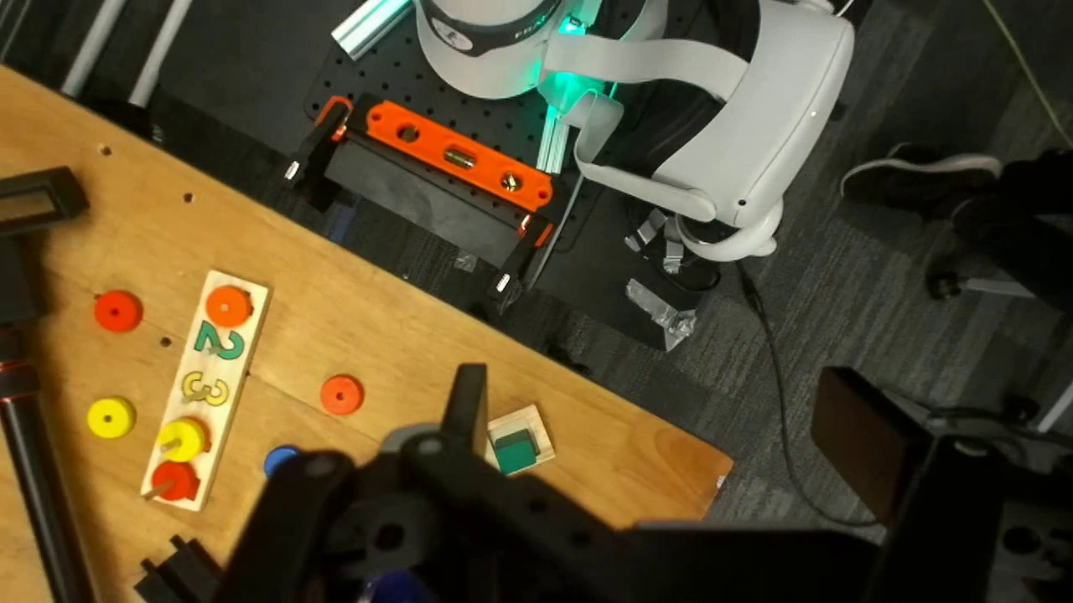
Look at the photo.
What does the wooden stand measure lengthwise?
about 0.21 metres
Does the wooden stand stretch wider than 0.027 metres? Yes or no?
yes
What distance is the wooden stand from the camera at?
about 0.55 metres
